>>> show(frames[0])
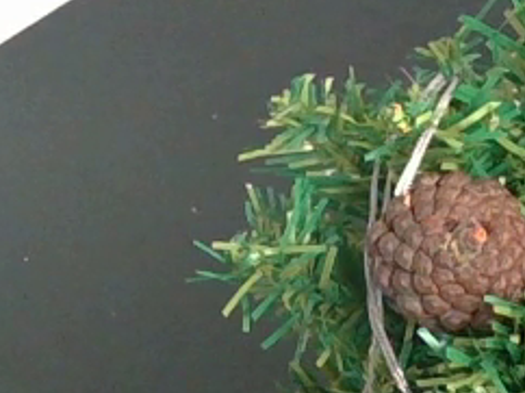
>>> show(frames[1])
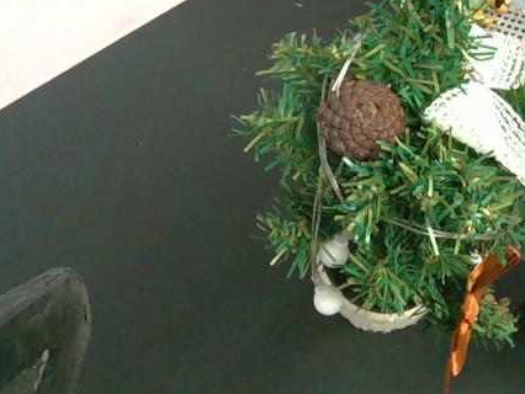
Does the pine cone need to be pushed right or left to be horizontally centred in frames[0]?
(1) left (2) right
(1)
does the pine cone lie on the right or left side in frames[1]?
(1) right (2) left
(1)
